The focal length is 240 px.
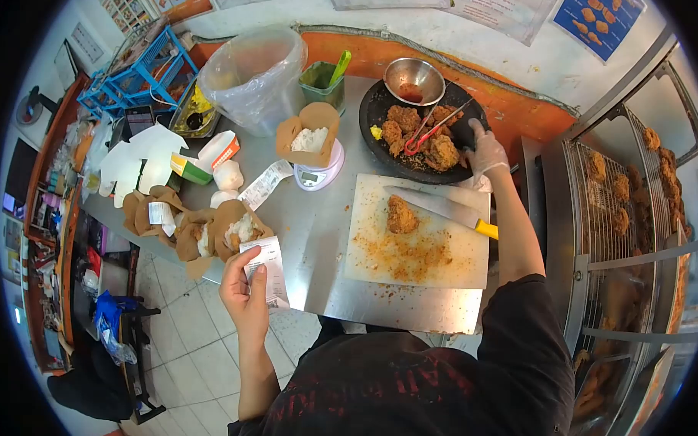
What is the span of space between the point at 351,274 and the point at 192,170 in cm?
48.9

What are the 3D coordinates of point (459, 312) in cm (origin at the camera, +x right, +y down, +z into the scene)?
(25.9, 22.6, 48.4)

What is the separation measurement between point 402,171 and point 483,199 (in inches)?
9.14

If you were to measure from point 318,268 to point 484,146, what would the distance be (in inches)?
18.17

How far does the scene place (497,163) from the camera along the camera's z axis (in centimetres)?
40.9

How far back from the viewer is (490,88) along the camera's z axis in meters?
0.55

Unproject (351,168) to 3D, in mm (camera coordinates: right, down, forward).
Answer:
(5, -125, 588)

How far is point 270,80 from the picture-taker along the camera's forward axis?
15.51 inches

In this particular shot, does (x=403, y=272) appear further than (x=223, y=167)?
No

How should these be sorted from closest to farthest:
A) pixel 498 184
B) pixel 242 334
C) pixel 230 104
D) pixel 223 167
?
1. pixel 242 334
2. pixel 498 184
3. pixel 230 104
4. pixel 223 167

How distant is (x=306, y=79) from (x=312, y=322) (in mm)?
1218

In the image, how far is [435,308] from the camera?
49.4 centimetres

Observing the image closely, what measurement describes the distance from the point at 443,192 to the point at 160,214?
721 millimetres

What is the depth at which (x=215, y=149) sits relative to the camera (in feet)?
1.95

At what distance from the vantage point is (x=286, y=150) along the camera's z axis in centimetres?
51.1

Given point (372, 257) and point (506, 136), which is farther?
point (506, 136)

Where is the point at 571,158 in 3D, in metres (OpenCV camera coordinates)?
(0.603, -0.164, 0.409)

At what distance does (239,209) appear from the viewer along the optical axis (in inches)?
20.05

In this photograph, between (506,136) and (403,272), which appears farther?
(506,136)

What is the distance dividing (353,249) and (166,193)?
52.9 centimetres

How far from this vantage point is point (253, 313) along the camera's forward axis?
0.855 feet

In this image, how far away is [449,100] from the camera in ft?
1.89

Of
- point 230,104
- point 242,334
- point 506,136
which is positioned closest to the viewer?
point 242,334
